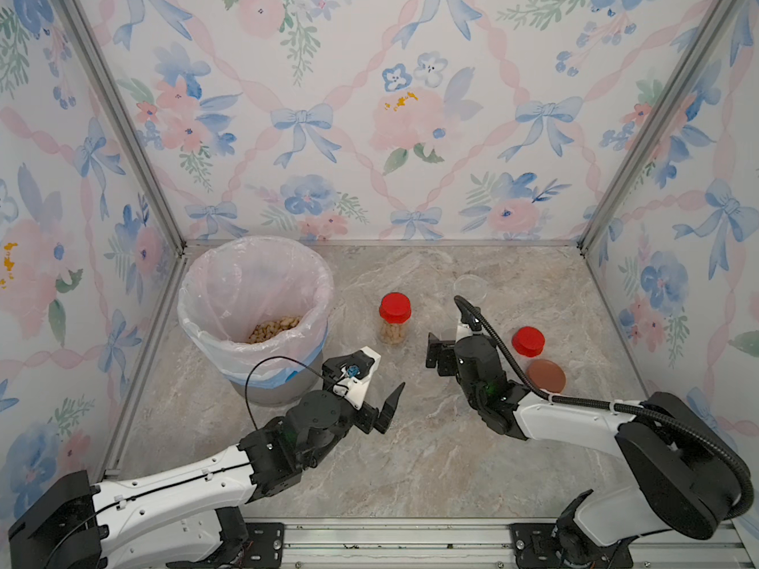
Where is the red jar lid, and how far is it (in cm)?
(528, 341), 101.3 cm
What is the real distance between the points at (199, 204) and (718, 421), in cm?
126.8
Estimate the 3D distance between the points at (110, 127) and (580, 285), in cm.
120.9
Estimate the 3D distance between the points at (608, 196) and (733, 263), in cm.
38.9
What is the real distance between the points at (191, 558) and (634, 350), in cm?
106.3
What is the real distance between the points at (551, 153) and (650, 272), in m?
0.364
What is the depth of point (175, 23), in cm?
82.4
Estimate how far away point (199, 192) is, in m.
1.133
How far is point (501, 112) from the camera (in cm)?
96.7
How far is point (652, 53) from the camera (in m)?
0.861
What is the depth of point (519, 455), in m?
0.865
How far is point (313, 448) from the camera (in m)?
0.588
